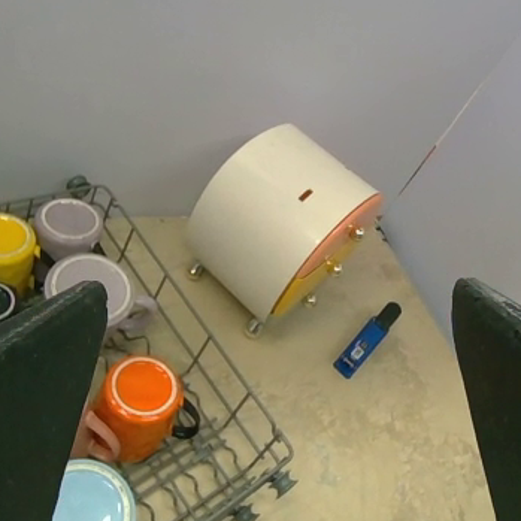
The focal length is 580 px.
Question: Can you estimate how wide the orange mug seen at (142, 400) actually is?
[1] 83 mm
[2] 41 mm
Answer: [1]

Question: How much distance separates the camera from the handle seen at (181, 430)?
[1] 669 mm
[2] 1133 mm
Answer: [1]

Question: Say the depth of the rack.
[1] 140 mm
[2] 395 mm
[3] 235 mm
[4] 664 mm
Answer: [4]

